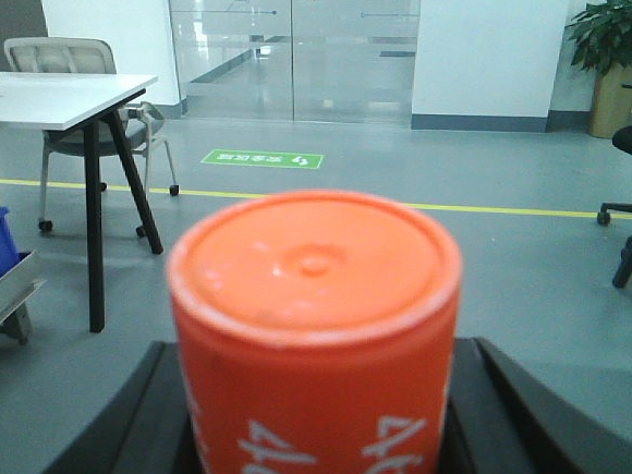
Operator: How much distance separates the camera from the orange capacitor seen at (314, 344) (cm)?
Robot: I'd say 7 cm.
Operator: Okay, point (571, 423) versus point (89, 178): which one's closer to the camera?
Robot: That would be point (571, 423).
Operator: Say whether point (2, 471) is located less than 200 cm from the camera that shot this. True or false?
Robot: True
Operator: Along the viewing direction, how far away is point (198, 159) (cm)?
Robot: Around 338 cm.
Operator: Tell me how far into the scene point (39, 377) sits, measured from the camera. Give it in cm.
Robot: 158 cm from the camera.
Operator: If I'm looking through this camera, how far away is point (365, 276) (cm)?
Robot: Approximately 8 cm.
